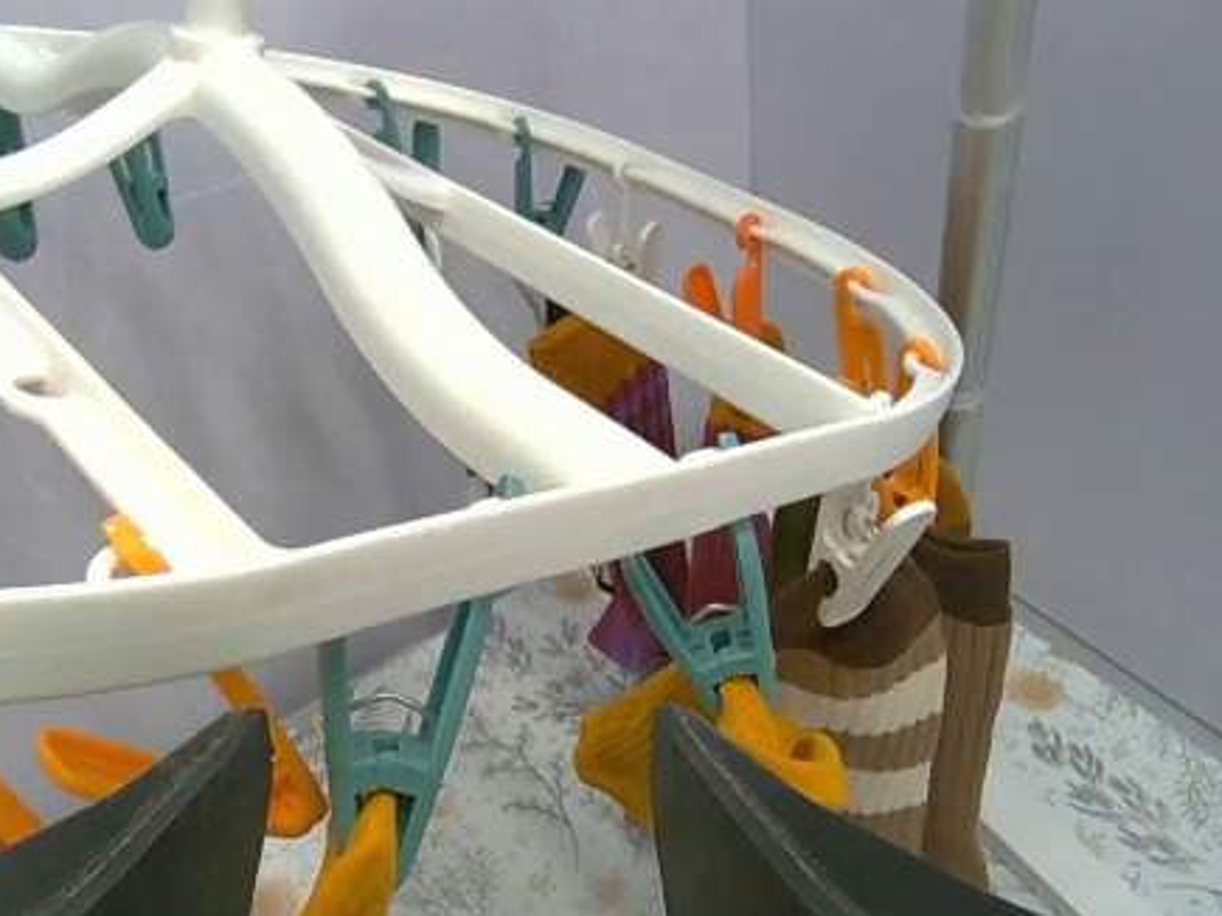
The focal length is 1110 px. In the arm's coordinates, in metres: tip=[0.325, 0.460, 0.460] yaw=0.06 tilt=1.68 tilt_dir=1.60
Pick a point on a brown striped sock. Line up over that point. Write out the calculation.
Brown striped sock: at (863, 681)
Where the gripper would land: below the image
Error right in the image ≈ 0.091 m
Error up in the image ≈ 0.126 m
Image right, in the arm's axes = (cos(yaw), sin(yaw)) = (cos(0.06), sin(0.06)) = (0.998, 0.060)
Image up, in the arm's axes = (-sin(yaw), cos(yaw)) = (-0.060, 0.998)
Move = error right × image right + error up × image up = 0.091 × (0.998, 0.060) + 0.126 × (-0.060, 0.998) = (0.083, 0.131) m
New position = tip + move = (0.325, 0.460) + (0.083, 0.131) = (0.408, 0.591) m
Length of the move = √(0.083² + 0.131²) = 0.155 m
Lined up already (within 0.02 m)? 0.155 ≥ 0.02, so no
